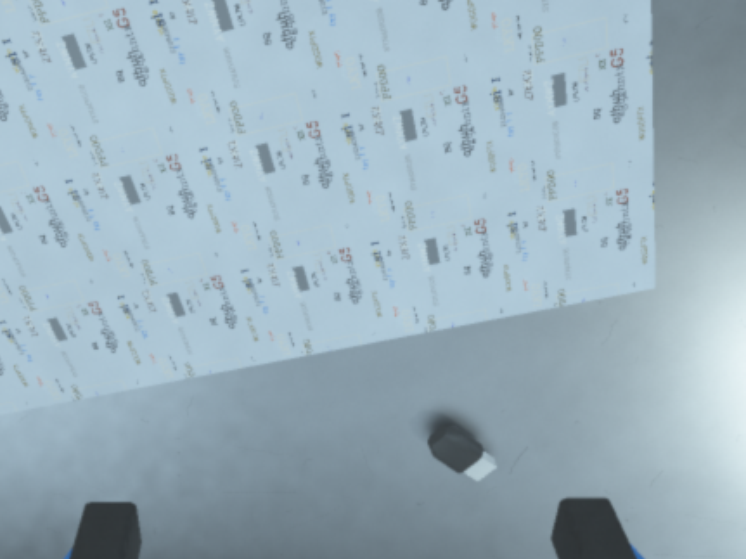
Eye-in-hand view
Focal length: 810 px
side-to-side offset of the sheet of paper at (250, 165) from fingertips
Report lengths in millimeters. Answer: 24 millimeters left, roughly.
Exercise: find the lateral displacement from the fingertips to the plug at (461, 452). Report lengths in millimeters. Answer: 69 millimeters right.
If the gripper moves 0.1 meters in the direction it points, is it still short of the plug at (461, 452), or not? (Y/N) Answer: Y
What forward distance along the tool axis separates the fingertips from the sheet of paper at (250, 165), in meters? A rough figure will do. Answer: Approximately 0.19 meters.
